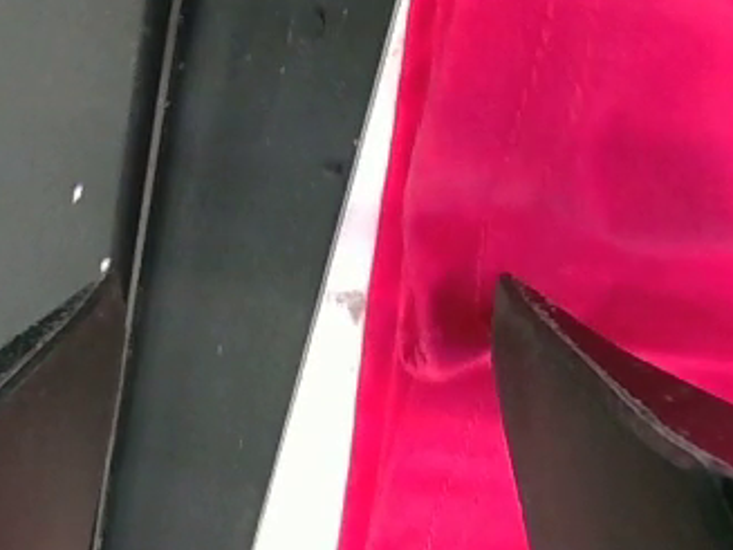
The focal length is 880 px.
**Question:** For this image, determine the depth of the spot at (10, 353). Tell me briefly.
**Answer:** 110 millimetres from the camera.

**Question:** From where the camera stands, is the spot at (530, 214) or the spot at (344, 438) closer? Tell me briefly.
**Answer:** That's the spot at (530, 214).

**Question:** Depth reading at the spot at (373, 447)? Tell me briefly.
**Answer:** I'd estimate 173 millimetres.

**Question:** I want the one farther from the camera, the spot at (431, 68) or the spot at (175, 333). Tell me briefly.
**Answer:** It would be the spot at (175, 333).

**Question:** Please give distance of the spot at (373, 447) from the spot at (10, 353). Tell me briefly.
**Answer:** ~81 millimetres

